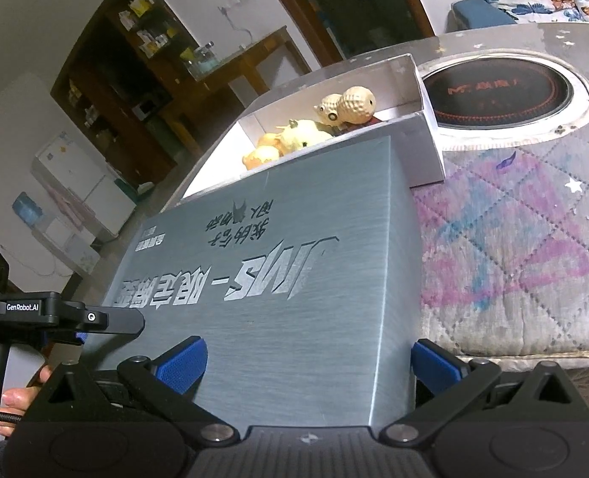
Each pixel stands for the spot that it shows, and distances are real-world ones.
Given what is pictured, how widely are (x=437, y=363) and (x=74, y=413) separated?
0.363 ft

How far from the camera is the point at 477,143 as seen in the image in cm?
25.8

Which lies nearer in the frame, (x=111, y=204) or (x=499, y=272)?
(x=499, y=272)

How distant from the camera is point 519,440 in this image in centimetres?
3.9

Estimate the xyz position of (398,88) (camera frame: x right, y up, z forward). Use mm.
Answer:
(130, 196, 356)

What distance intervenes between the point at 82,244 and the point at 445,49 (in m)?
3.939

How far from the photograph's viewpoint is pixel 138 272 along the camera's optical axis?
9.52 inches

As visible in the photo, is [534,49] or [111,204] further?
[111,204]

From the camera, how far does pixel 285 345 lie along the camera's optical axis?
0.122 meters

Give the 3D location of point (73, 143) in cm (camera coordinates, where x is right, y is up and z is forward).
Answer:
(-254.1, 114.5, 285.7)

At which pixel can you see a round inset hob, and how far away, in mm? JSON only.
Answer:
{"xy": [499, 91], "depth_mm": 301}

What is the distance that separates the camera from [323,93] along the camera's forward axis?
0.393 metres

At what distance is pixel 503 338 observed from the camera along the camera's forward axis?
0.462ft

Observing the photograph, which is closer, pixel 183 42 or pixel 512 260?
pixel 512 260

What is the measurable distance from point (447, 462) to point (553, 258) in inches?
7.01

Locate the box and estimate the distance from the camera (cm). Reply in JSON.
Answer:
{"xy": [432, 150], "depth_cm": 22.8}

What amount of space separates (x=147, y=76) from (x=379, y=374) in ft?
13.797

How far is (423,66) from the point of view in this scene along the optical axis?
1.470ft

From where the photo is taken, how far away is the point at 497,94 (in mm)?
298
